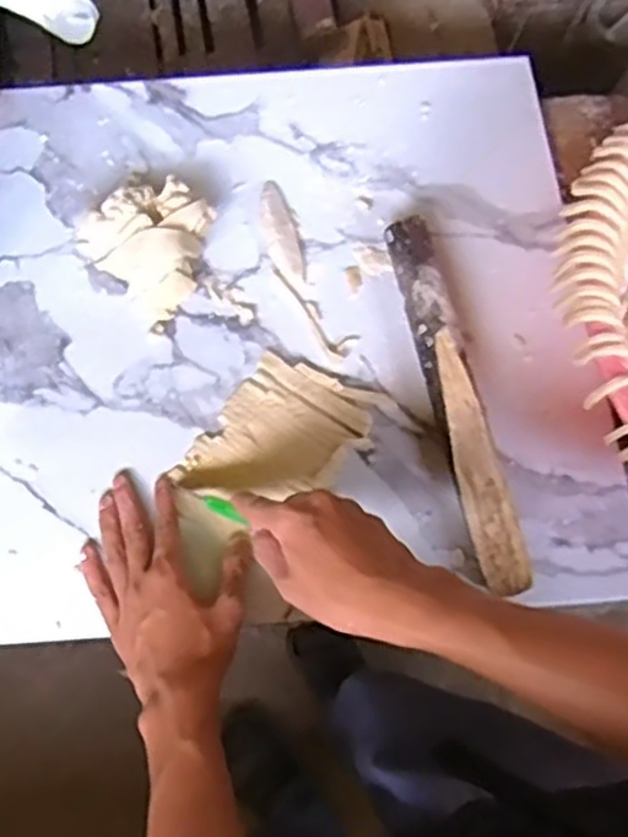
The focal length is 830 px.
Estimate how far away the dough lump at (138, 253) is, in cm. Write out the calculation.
Opposite edges: (104, 197), (194, 292)
Actual span ≈ 10.9 cm
Span in pixels = √((194 - 104)² + (292 - 197)²) = 131 px
Depth = focal length × actual span / span in pixels = 830 × 10.9 / 131 = 69.1 cm
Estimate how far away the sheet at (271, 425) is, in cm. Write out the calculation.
Opposite edges: (309, 364), (201, 496)
Actual span ≈ 13.3 cm
Span in pixels = √((309 - 201)² + (496 - 364)²) = 171 px
Depth = focal length × actual span / span in pixels = 830 × 13.3 / 171 = 64.6 cm
